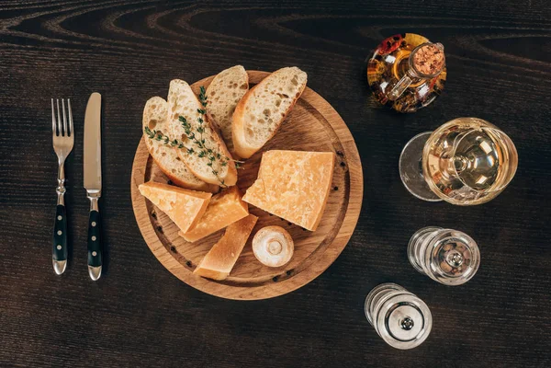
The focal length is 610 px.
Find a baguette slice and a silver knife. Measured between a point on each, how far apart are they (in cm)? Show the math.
Baguette slice: at (210, 136), depth: about 71.5 cm
Silver knife: at (93, 182), depth: about 74.1 cm
Gap in the image plane: about 15.4 cm
Depth gap = 74.1 - 71.5 = 2.6 cm
Total distance = sqrt(gap in the image plane^2 + depth gap^2) = sqrt(15.4^2 + 2.6^2) = 15.6 cm
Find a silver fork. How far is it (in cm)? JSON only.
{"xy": [62, 152], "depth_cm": 74.7}
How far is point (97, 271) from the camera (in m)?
0.74
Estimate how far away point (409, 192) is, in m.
0.74
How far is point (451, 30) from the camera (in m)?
0.75
